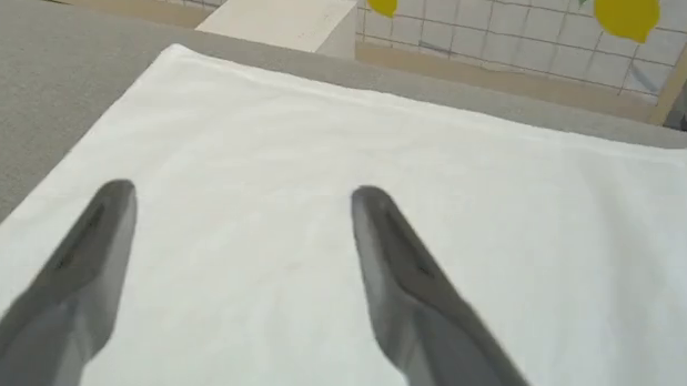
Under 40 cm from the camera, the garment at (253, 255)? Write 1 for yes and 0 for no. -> 1
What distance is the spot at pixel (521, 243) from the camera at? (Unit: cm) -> 29.4 cm
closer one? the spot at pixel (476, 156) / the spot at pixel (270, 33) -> the spot at pixel (476, 156)
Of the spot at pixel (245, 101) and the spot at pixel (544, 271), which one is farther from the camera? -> the spot at pixel (245, 101)
